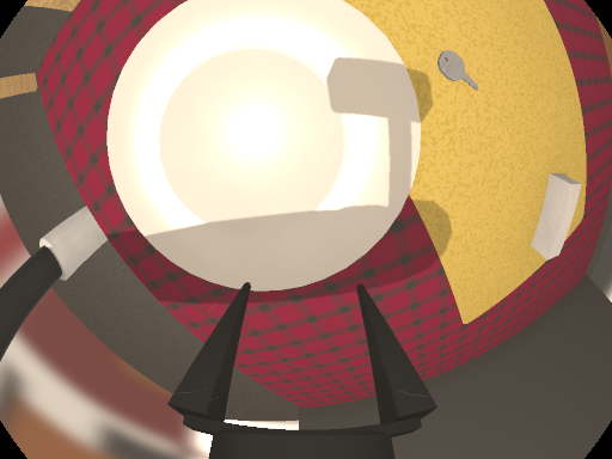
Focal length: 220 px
<question>Report the depth value at the plate @ (263,139).</question>
<answer>15.4 cm</answer>
<question>Report the depth value at the block @ (552,215).</question>
<answer>15.9 cm</answer>
<question>Report the depth value at the key @ (454,68).</question>
<answer>11.9 cm</answer>
